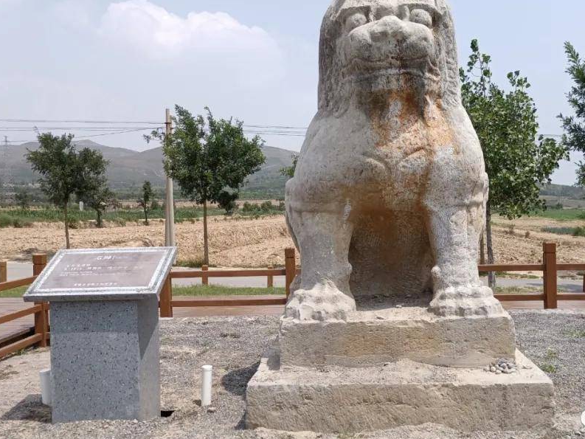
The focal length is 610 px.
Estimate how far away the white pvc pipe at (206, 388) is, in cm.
380.1
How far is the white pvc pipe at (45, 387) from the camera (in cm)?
384.6
